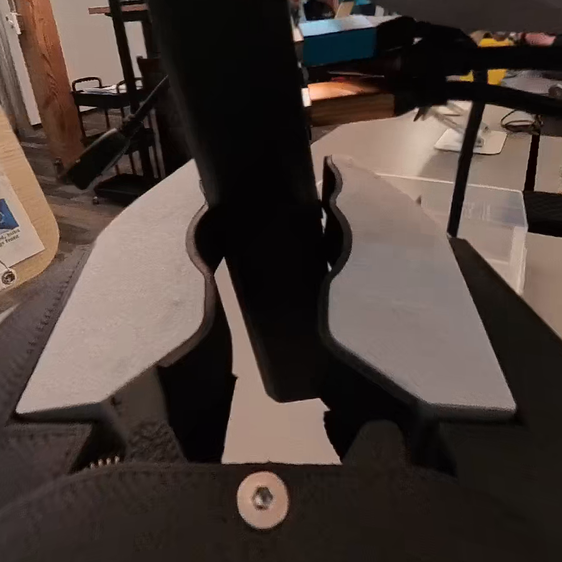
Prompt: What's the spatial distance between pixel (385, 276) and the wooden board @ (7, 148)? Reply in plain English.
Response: approx 48.0 cm

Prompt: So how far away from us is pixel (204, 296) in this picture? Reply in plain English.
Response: 8.2 cm or so.

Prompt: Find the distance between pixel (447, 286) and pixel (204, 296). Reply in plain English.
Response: Close to 4.5 cm.

